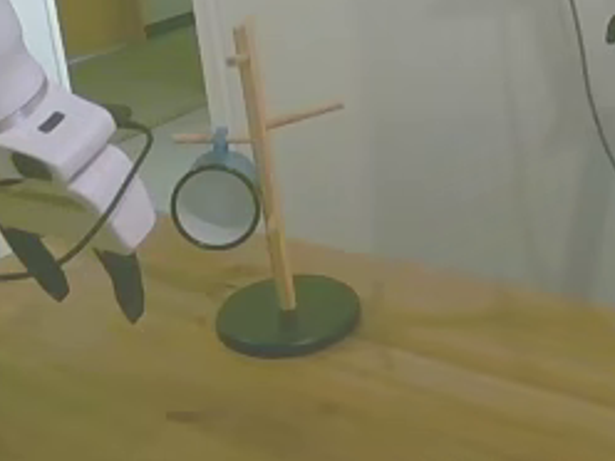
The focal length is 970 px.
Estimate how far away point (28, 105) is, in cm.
68.9
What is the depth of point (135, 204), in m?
0.708
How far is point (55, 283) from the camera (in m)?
0.840
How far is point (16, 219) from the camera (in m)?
0.774
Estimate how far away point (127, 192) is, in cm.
70.2
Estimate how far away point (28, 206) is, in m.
0.751
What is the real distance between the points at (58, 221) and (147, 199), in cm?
7.7
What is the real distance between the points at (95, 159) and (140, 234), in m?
0.066
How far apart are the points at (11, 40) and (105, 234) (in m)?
0.158
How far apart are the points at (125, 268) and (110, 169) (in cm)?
11.2
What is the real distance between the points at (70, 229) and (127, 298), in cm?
8.4
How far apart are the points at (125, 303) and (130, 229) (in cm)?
10.7
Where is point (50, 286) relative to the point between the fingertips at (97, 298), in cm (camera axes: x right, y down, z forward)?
-4.2, -0.9, 0.7
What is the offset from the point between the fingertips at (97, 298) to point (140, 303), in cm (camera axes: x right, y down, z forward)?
4.0, -0.2, -2.9
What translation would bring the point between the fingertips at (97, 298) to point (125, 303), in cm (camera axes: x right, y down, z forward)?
3.0, -0.6, -4.6
